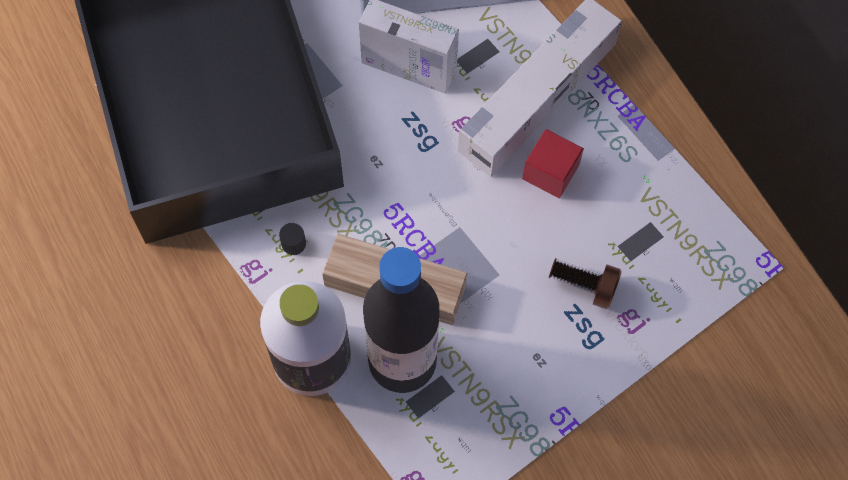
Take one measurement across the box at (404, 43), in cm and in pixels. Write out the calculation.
Real size: about 9.5 cm
Opposite edges: (359, 27), (456, 62)
Size in the image = sqrt((456 - 359)^2 + (62 - 27)^2) = 103 px
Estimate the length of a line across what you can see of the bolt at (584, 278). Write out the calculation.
Real size: about 5.9 cm
Opposite edges: (551, 268), (615, 289)
Size in the image = sqrt((615 - 551)^2 + (289 - 268)^2) = 67 px
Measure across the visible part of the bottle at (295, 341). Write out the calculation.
Real size: about 6.6 cm
Opposite edges: (268, 351), (346, 325)
Size in the image = sqrt((346 - 268)^2 + (351 - 325)^2) = 82 px
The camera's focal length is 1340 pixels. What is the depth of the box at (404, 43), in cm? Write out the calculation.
Depth = focal length * real size / size in the image = 1340 * 9.5 / 103 = 123.6 cm
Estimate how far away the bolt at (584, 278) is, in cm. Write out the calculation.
Depth = focal length * real size / size in the image = 1340 * 5.9 / 67 = 118.0 cm
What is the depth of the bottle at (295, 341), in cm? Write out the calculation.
Depth = focal length * real size / size in the image = 1340 * 6.6 / 82 = 107.9 cm
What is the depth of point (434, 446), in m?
1.147
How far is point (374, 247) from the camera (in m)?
1.179
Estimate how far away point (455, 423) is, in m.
1.155
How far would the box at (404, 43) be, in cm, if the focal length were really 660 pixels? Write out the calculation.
Depth = focal length * real size / size in the image = 660 * 9.5 / 103 = 60.9 cm
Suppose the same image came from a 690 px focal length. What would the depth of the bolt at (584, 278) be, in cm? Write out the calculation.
Depth = focal length * real size / size in the image = 690 * 5.9 / 67 = 60.8 cm
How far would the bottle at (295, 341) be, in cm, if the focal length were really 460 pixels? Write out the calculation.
Depth = focal length * real size / size in the image = 460 * 6.6 / 82 = 37.0 cm
